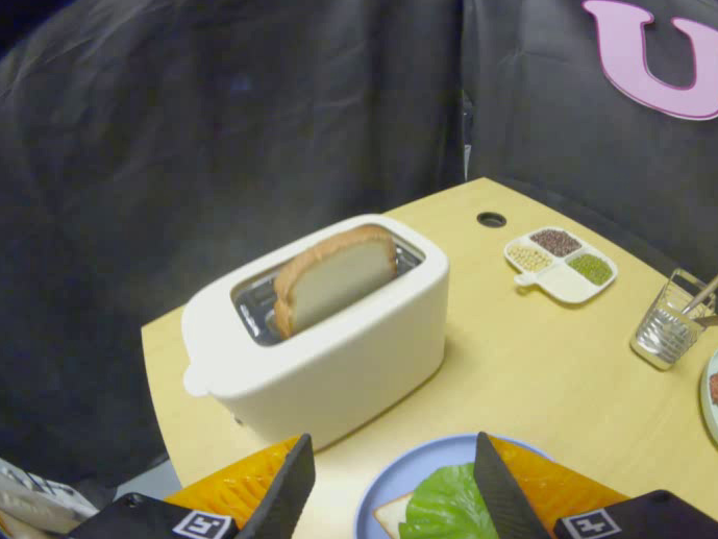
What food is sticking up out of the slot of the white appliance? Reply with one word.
Bread
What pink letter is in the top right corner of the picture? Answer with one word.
U
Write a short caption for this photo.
Robot gripper preparing food on a table
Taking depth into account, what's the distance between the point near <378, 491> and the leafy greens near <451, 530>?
0.077 meters.
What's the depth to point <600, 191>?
0.549 meters.
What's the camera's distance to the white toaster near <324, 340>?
0.222 meters.
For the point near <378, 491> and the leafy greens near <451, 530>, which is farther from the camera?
The point near <378, 491>.
